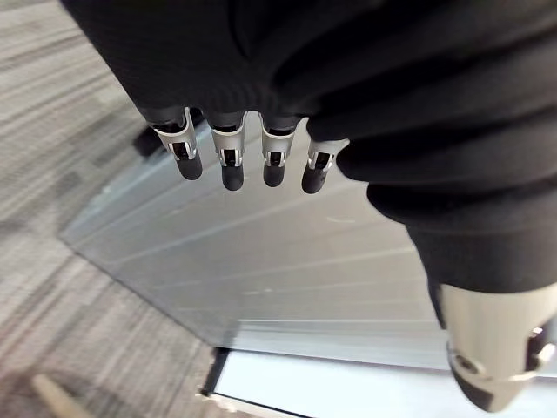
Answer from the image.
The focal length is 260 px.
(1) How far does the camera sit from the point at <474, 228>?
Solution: 6.8 centimetres.
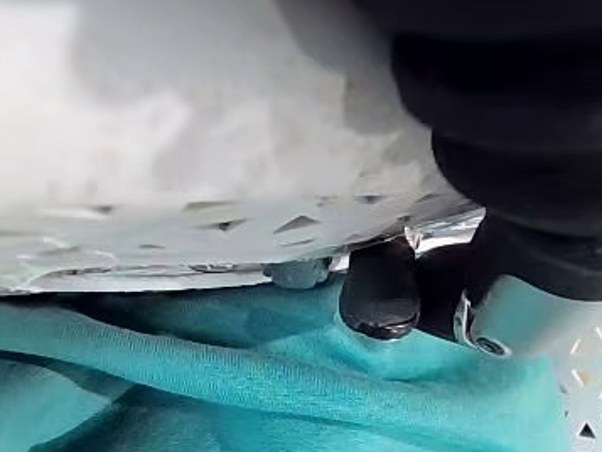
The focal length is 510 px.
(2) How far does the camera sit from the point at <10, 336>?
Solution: 10.8 centimetres.
